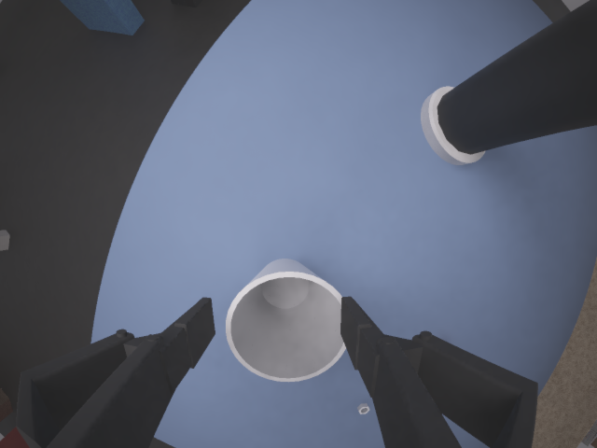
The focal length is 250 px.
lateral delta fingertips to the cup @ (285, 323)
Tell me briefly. 0.3 centimeters right, more or less.
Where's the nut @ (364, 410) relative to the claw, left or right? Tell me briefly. Confirmed: right.
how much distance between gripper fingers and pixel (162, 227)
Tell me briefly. Looks like 15.6 centimeters.
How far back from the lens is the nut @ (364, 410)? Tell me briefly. 24.2 centimeters, roughly.
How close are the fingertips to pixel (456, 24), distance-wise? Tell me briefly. About 43.2 centimeters.
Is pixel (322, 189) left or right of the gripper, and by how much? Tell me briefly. 3.6 centimeters right, roughly.
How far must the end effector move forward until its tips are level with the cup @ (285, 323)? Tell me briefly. Approximately 7.0 centimeters.
